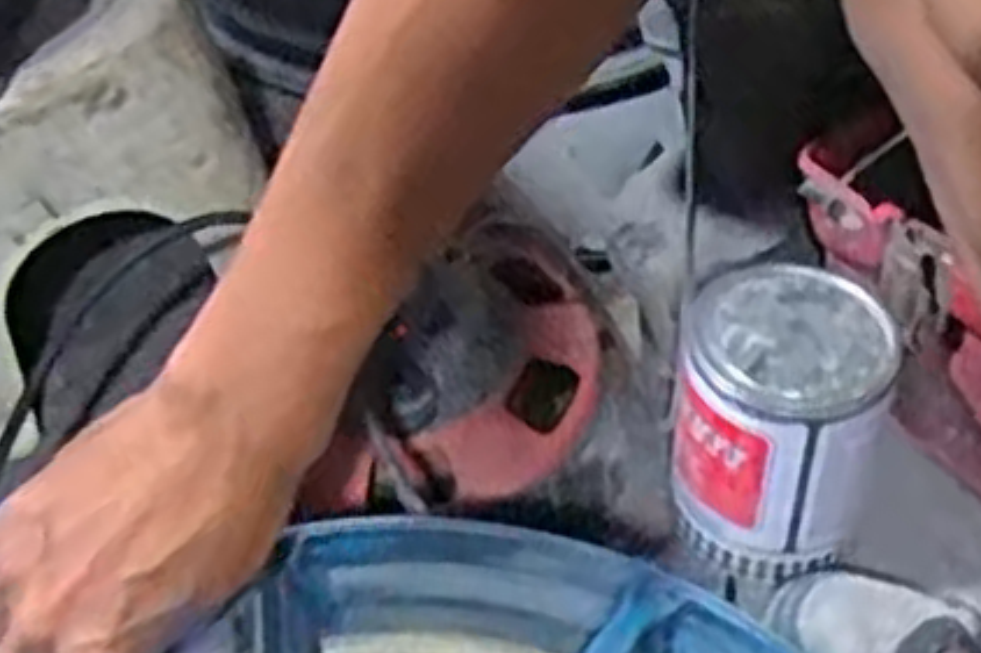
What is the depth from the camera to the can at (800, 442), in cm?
72.4
